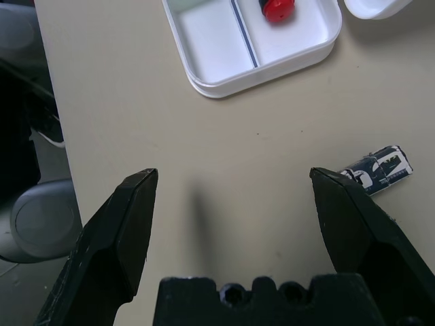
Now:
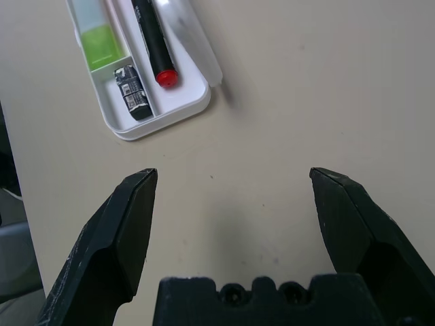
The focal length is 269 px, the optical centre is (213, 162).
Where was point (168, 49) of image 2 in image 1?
out of view
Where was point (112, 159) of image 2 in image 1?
[188, 122]
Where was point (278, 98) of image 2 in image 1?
out of view
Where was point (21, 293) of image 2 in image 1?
[62, 257]
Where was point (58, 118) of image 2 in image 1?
[115, 60]
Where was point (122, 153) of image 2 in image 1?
[202, 115]
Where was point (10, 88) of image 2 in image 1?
[54, 15]
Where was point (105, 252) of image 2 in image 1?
on the gripper
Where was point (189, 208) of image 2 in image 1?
[297, 202]
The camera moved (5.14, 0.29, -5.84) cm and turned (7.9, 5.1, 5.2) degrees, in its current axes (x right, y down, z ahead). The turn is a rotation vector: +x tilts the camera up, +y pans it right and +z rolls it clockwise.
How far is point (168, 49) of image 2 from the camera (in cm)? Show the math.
Match in image 1: out of view, so can't triangulate
Depth ≈ 22.6 cm
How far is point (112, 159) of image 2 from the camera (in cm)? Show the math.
Match in image 1: (188, 122)
Lens distortion: small
Without the rotation = (188, 122) rotated by (-7.9, -5.1, -5.2) degrees = (162, 163)
Parallax in x = 162 − 112 = 50 px
Pixels from centre = 162 − 213 = -51 px
Depth = (focal length × move right − pixels from centre × move ahead) / parallax = (269 × 5.14 − (-51) × (-5.84)) / 50 = (1382.66 − 297.84) / 50 = 1084.82 / 50 = 21.7 cm
